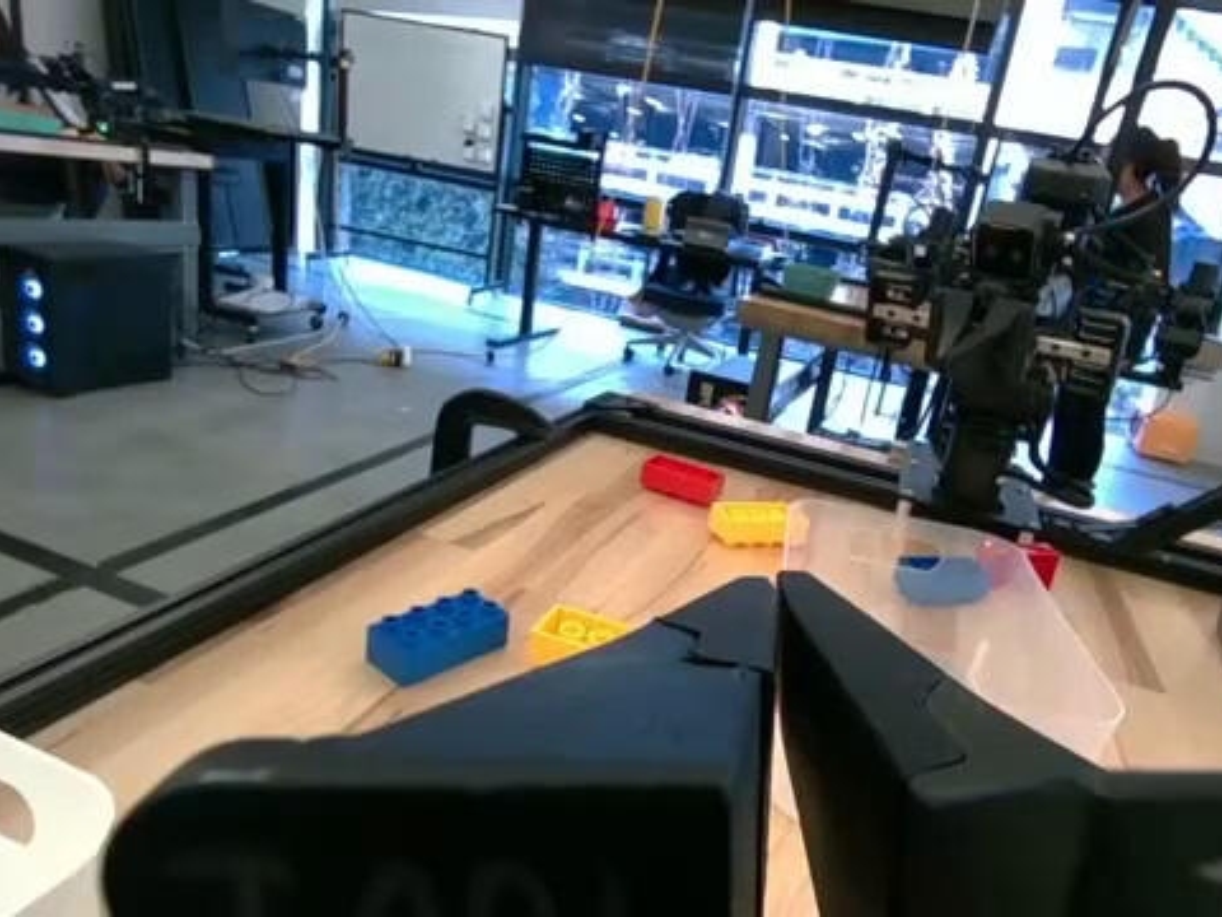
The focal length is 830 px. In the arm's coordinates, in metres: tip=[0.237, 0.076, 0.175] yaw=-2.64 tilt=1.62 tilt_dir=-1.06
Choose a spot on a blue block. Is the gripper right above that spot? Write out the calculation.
Blue block: at (428, 638)
Going straight down, the gripper lands: below the picture
Gap right in the picture ≈ -0.114 m
Gap up in the picture ≈ 0.263 m
Picture right, in the arm's axes = (cos(yaw), sin(yaw)) = (cos(-2.64), sin(-2.64)) = (-0.877, -0.481)
Picture up, in the arm's axes = (-sin(yaw), cos(yaw)) = (0.481, -0.877)
Move = gap right * picture right + gap up * picture up = -0.114 * (-0.877, -0.481) + 0.263 * (0.481, -0.877) = (0.226, -0.176) m
New position = tip + move = (0.237, 0.076) + (0.226, -0.176) = (0.463, -0.100) m
Length of the move = sqrt(0.226^2 + (-0.176)^2) = 0.286 m
Lined up (within 0.02 m)? 0.286 >= 0.02, so no
